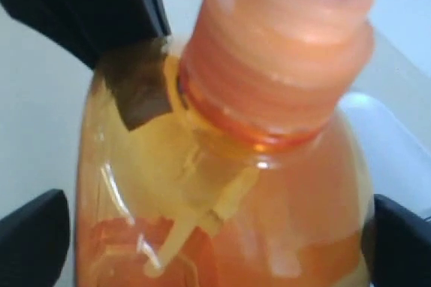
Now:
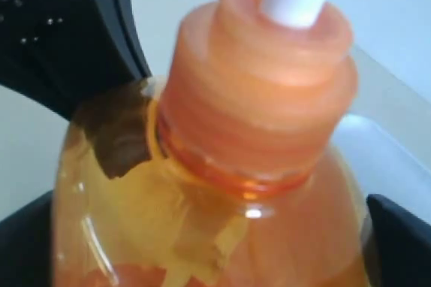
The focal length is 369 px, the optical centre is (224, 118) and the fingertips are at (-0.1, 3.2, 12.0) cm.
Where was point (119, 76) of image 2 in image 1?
[141, 31]
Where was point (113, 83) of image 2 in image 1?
[136, 37]
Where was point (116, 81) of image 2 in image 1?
[139, 36]
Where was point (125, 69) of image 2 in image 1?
[149, 24]
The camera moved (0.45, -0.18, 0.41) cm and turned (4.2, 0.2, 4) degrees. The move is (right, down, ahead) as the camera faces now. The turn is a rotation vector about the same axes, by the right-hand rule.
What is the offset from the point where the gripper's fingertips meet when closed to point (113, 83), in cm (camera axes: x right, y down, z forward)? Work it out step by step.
In image 1: (136, 37)
Lens distortion: small
With the camera's turn undone = (136, 37) rotated by (-4.2, -0.2, -4) degrees = (131, 71)
Disparity in x = 131 - 113 = 18 px
Pixels from centre = 131 - 224 = -93 px
Depth = (focal length * move right - pixels from centre * move ahead) / disparity = (369 * 0.45 - (-93) * 0.41) / 18 = (166.05 - (-38.13)) / 18 = 204.18 / 18 = 11.3 cm
Right of the camera = (x - centre x) * depth / focal length = (113 - 224) * 11.3 / 369 = -3.4 cm
Down from the camera = (y - centre y) * depth / focal length = (83 - 118) * 11.3 / 369 = -1.1 cm
Offset = (right, down, depth) - fingertips = (-3.4, -1.1, 11.3) - (-0.1, 3.2, 12.0) = (-3.3, -4.3, -0.7) cm
Between the fingers? no
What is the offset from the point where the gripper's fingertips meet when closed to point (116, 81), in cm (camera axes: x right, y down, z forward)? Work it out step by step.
In image 1: (139, 36)
Lens distortion: small
With the camera's turn undone = (139, 36) rotated by (-4.2, -0.2, -4) degrees = (134, 70)
Disparity in x = 134 - 116 = 18 px
Pixels from centre = 134 - 224 = -90 px
Depth = (focal length * move right - pixels from centre * move ahead) / disparity = (369 * 0.45 - (-90) * 0.41) / 18 = (166.05 - (-36.9)) / 18 = 202.95 / 18 = 11.3 cm
Right of the camera = (x - centre x) * depth / focal length = (116 - 224) * 11.3 / 369 = -3.3 cm
Down from the camera = (y - centre y) * depth / focal length = (81 - 118) * 11.3 / 369 = -1.1 cm
Offset = (right, down, depth) - fingertips = (-3.3, -1.1, 11.3) - (-0.1, 3.2, 12.0) = (-3.2, -4.3, -0.7) cm
Between the fingers? no
